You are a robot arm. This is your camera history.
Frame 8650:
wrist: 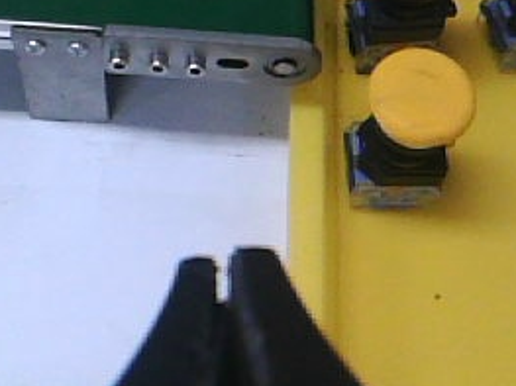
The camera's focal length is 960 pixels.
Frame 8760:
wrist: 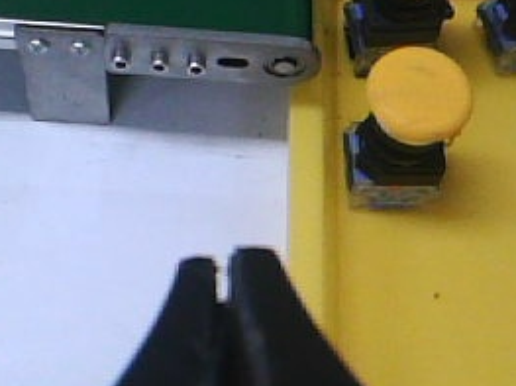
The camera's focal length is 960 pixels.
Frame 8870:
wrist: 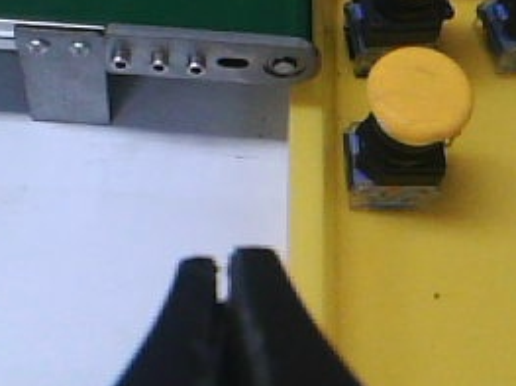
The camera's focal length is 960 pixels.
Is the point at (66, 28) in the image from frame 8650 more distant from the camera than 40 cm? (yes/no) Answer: no
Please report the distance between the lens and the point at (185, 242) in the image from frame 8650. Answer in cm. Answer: 38.9 cm
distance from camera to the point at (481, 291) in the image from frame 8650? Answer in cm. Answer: 38.8 cm
